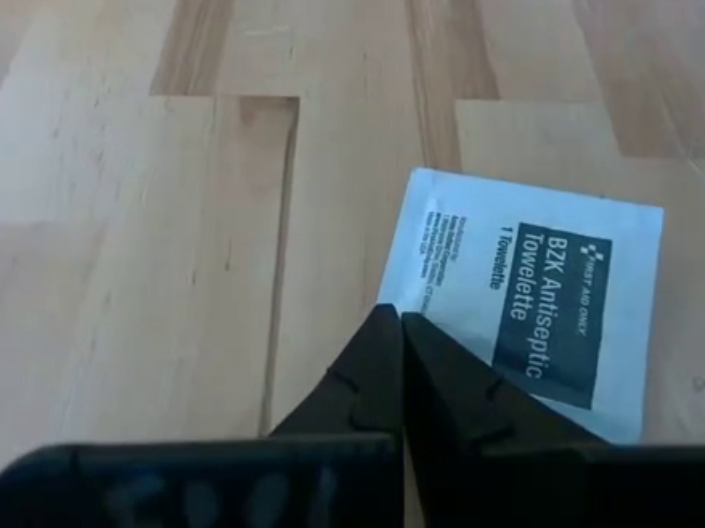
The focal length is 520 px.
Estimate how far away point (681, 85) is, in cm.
12.8
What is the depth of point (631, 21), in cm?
13.8
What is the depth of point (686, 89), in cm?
12.7
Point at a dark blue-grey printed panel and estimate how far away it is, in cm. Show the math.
Pixel: (527, 312)
Opposite edges: (504, 307), (600, 324)
Apparent size = √((600 - 504)² + (324 - 307)²) = 97 px
Physical size ≈ 1.8 cm
Distance from the camera = focal length · physical size / apparent size = 520 · 1.8 / 97 = 9.6 cm
